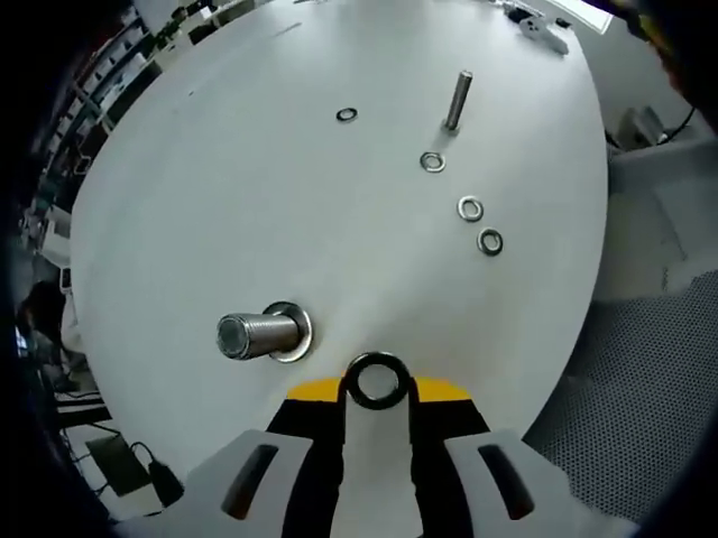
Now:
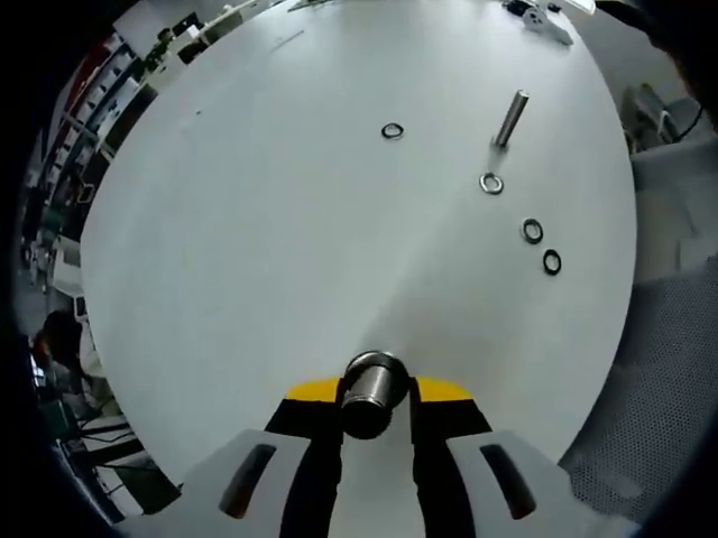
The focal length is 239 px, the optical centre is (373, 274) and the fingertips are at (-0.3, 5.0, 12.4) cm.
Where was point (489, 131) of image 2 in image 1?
[443, 117]
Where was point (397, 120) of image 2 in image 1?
[354, 105]
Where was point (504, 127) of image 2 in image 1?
[452, 109]
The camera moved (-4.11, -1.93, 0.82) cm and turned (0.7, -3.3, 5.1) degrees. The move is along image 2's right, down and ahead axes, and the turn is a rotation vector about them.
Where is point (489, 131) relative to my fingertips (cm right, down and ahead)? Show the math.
Match in image 1: (443, 117)
Lens distortion: too large to triangulate
Depth ≈ 16.2 cm
Right of the camera ≈ 10.1 cm
Down from the camera ≈ -12.4 cm
From the fingertips = (right, down, depth) − fingertips = (10.1, -12.4, 16.2) − (-0.3, 5.0, 12.4) = (10.4, -17.4, 3.8) cm
Between the fingers? no
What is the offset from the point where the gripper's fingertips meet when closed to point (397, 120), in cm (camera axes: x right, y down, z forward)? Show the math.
Match in image 1: (354, 105)
Lens distortion: too large to triangulate
Depth ≈ 17.4 cm
Right of the camera ≈ 2.1 cm
Down from the camera ≈ -13.2 cm
From the fingertips = (right, down, depth) − fingertips = (2.1, -13.2, 17.4) − (-0.3, 5.0, 12.4) = (2.4, -18.2, 5.0) cm
Between the fingers? no
